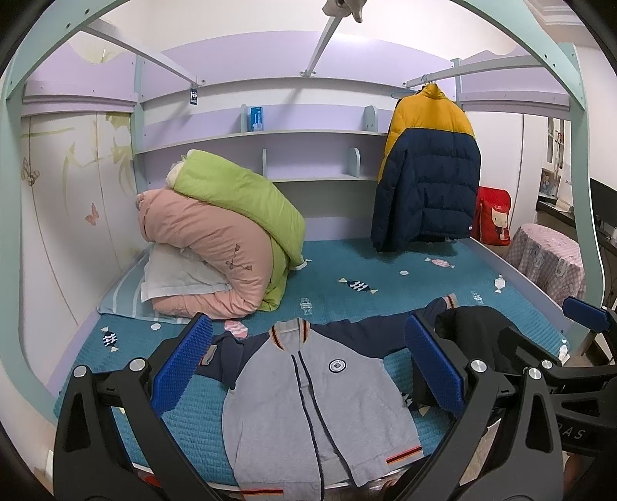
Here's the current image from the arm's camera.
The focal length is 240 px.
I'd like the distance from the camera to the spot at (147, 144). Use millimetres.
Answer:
997
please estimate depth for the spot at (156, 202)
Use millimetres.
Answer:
677
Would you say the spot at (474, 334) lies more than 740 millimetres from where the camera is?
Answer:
no
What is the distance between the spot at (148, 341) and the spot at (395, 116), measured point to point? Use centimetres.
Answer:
130.1
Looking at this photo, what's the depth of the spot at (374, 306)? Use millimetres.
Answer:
857
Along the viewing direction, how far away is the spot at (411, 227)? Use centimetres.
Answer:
103.3
